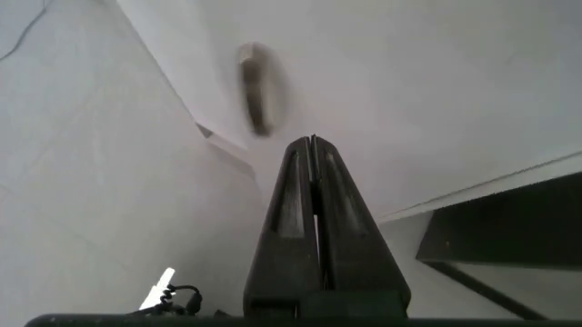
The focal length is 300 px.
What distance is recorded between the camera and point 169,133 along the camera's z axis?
1.03 metres

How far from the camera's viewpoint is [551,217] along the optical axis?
19.45 inches

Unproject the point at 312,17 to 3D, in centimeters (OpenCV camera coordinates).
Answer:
(2.1, -12.4, 25.7)

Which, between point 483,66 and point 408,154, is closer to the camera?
point 483,66

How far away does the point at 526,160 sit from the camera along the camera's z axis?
0.901ft

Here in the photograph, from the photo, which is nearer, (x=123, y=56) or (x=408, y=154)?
(x=408, y=154)

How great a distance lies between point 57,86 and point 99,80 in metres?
0.15

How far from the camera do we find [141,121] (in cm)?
103.6

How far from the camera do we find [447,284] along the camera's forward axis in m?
0.91

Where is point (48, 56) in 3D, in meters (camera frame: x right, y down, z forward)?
(-0.881, -0.385, 1.103)

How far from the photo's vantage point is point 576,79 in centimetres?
18.6

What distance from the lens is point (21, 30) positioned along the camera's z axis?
113.7 cm

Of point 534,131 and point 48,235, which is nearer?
point 534,131

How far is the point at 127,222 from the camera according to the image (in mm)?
953

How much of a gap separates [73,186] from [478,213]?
46.90 inches

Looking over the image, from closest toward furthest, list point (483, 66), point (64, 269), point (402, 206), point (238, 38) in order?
1. point (483, 66)
2. point (238, 38)
3. point (402, 206)
4. point (64, 269)

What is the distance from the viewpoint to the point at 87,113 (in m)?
1.04

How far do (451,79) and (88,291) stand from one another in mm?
1092

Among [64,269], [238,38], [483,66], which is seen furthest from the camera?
[64,269]

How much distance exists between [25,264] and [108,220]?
27.2 centimetres

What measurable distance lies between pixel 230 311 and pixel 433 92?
85.6 cm

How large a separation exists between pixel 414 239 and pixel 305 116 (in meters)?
0.71

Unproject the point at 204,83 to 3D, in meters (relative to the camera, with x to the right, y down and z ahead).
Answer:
(-0.149, -0.139, 0.532)
